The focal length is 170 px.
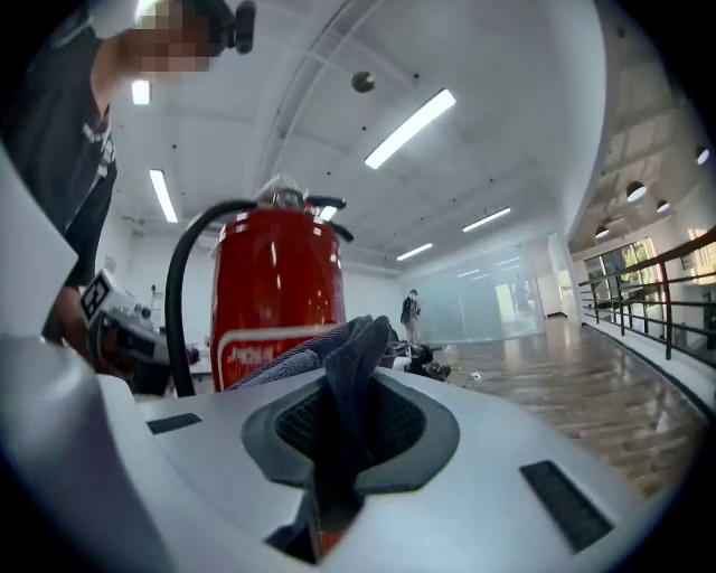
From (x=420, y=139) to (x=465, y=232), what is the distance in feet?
11.523

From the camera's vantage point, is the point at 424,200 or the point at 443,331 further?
the point at 443,331

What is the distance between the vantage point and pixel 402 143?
5.063 feet

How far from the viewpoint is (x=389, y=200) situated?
386.0cm

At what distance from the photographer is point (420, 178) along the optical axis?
317.1 cm

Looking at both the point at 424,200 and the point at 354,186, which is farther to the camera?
the point at 424,200

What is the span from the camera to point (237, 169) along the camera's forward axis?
2173 mm

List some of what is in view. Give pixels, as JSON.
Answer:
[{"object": "dark blue woven cloth", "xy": [348, 353]}]

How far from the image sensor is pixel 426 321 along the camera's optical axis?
5.563m

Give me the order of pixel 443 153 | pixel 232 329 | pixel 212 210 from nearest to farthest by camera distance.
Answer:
pixel 232 329 < pixel 212 210 < pixel 443 153

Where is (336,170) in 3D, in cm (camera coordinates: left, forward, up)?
(35.1, 281.6, 214.3)

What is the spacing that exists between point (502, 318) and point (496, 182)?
349.7cm

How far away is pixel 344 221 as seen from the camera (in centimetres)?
444.2

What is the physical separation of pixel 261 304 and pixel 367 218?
4.773m

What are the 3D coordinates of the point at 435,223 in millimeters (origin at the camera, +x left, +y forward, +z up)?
(-2486, 4753, 1897)

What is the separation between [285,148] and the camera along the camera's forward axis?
2155mm

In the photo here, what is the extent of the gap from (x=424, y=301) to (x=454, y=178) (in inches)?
156.10

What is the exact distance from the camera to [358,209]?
4075 millimetres
